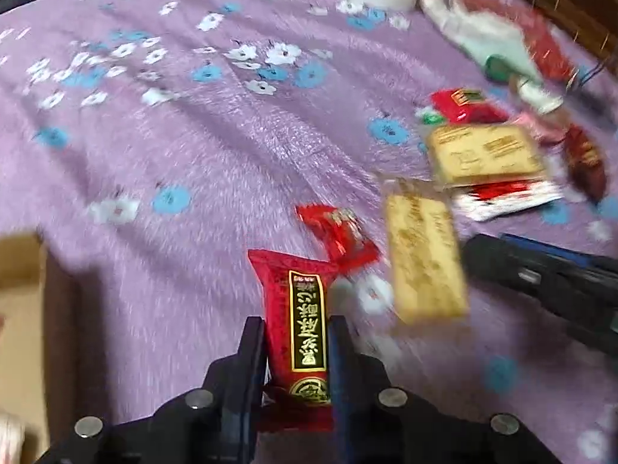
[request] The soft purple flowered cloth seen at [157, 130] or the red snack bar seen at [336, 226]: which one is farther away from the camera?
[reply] The soft purple flowered cloth
